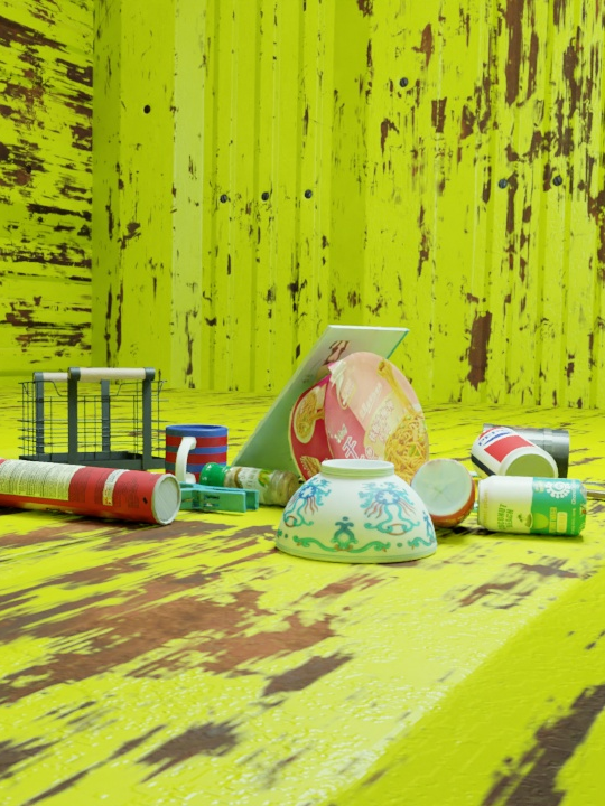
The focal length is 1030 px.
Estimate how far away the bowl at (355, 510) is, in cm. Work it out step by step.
Endpoints: (276, 530), (435, 530)
Real size: about 14.2 cm
Size in the image = 435 - 276 = 159 px
Distance = focal length * real size / size in the image = 1030 * 14.2 / 159 = 92.0 cm
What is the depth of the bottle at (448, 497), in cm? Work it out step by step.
Endpoints: (443, 458), (443, 528)
Real size: about 6.8 cm
Size in the image = 528 - 458 = 70 px
Distance = focal length * real size / size in the image = 1030 * 6.8 / 70 = 100.1 cm
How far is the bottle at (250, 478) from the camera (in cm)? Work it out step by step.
Endpoints: (198, 477), (297, 489)
Real size: about 11.1 cm
Size in the image = sqrt((297 - 198)^2 + (489 - 477)^2) = 100 px
Distance = focal length * real size / size in the image = 1030 * 11.1 / 100 = 114.3 cm
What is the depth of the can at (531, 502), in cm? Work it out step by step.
Endpoints: (476, 502), (587, 507)
Real size: about 10.8 cm
Size in the image = sqrt((587 - 476)^2 + (507 - 502)^2) = 111 px
Distance = focal length * real size / size in the image = 1030 * 10.8 / 111 = 100.2 cm
